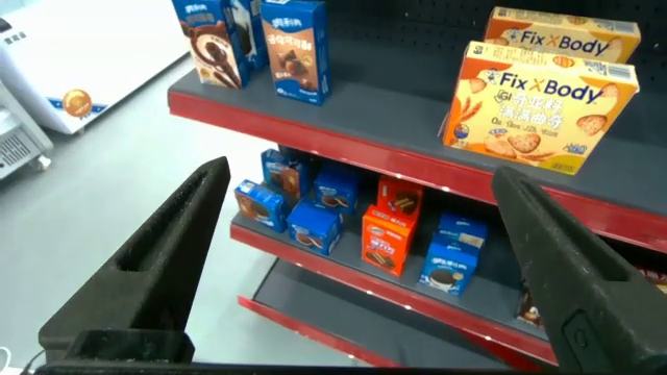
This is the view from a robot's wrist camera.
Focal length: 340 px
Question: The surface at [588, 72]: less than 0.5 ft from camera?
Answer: no

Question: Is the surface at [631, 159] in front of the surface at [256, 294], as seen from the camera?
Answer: yes

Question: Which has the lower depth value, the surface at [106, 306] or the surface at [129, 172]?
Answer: the surface at [106, 306]

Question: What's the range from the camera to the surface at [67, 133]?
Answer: 6.9 ft

